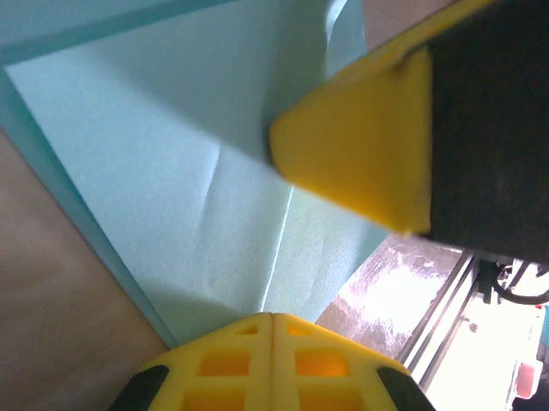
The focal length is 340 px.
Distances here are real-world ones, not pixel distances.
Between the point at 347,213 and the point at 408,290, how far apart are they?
3.23 inches

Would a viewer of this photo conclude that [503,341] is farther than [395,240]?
Yes

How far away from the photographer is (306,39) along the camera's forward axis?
0.296 ft

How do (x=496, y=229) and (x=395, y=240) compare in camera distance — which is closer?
(x=496, y=229)

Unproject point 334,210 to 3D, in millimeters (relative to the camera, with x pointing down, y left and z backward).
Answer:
(1, -22, -113)

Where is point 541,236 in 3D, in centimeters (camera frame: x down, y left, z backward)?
(0.5, -5.0, -6.1)

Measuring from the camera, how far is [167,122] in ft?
0.218

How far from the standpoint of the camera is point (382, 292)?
0.495 ft

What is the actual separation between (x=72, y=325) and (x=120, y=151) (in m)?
0.032

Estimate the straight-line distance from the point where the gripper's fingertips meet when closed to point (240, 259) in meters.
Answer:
0.024

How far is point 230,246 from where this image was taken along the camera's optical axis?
8.3 cm

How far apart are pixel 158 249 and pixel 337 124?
44 millimetres

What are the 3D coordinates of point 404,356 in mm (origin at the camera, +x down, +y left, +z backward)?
(83, -75, -186)

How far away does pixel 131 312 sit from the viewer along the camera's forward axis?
6.7 cm

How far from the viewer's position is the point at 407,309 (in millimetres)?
176

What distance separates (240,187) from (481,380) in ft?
1.428

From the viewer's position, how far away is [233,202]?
3.21 inches

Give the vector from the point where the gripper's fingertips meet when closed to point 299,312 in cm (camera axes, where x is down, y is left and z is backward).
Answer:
(-0.1, -0.9, -1.4)

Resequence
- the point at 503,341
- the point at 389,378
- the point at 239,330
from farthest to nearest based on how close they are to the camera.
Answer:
the point at 503,341 > the point at 239,330 > the point at 389,378

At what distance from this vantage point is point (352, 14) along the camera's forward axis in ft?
0.337

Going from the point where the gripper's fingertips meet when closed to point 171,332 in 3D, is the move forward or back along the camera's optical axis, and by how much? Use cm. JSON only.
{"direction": "back", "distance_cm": 1.9}

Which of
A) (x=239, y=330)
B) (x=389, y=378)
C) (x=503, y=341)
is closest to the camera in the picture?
(x=389, y=378)

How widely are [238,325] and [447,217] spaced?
53mm

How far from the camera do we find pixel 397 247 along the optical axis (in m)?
0.155

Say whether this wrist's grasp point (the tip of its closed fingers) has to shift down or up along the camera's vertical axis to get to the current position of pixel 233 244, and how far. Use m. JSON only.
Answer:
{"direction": "up", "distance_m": 0.025}

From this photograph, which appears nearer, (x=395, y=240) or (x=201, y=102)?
(x=201, y=102)

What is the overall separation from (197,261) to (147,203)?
1.9cm
